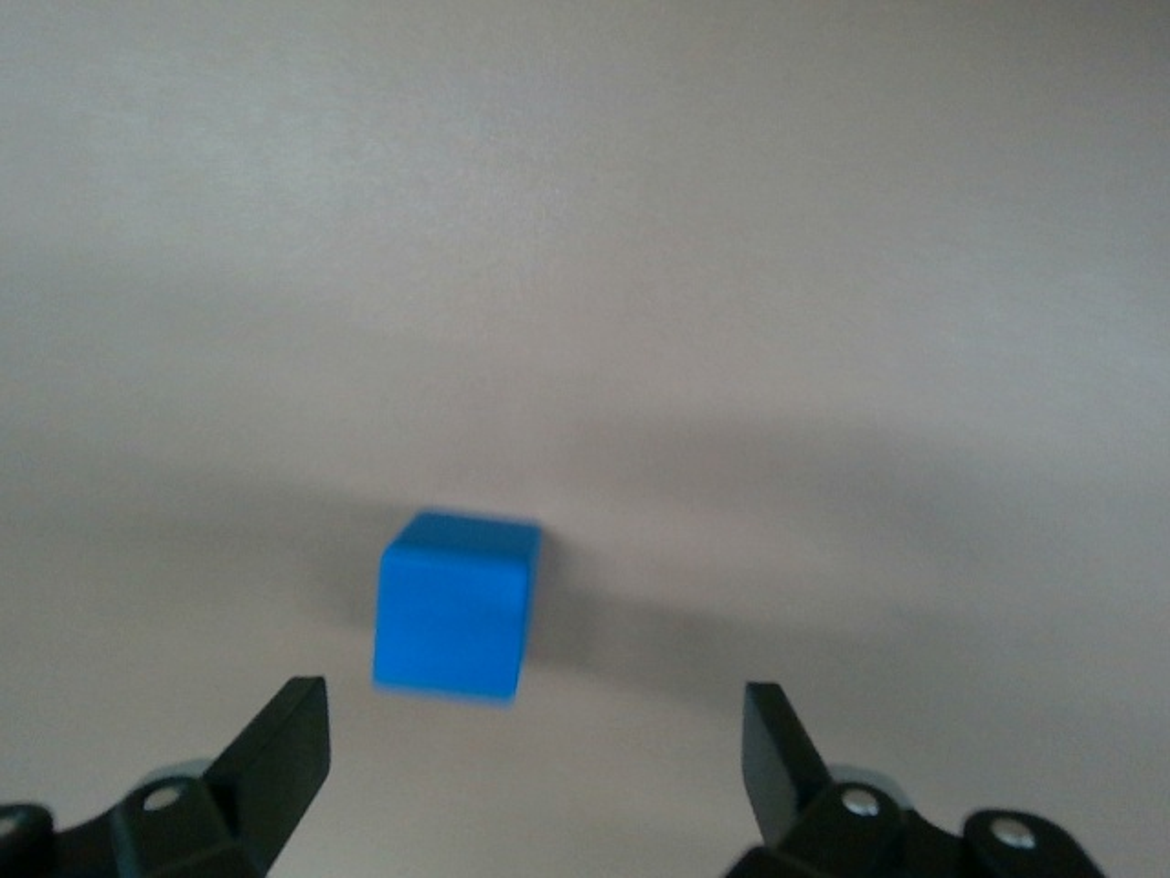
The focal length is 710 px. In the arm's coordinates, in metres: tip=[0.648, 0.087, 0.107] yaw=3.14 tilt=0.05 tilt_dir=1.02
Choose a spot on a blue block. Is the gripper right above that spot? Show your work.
Blue block: at (457, 577)
Spot straight below the gripper: (566, 546)
Offset right in the picture ≈ -0.033 m
Offset up in the picture ≈ 0.006 m (as if seen from straight overhead; perspective puts the point's pixel below the landing spot)
Picture right, in the arm's axes = (cos(yaw), sin(yaw)) = (cos(3.14), sin(3.14)) = (-1.000, 0.002)
Picture up, in the arm's axes = (-sin(yaw), cos(yaw)) = (-0.002, -1.000)
Move = offset right × picture right + offset up × picture up = -0.033 × (-1.000, 0.002) + 0.006 × (-0.002, -1.000) = (0.033, -0.006) m
Target = tip + move = (0.648, 0.087) + (0.033, -0.006) = (0.681, 0.081) m
Length of the move = √(0.033² + (-0.006)²) = 0.034 m
Lined up (within 0.02 m)? 0.034 ≥ 0.02, so no
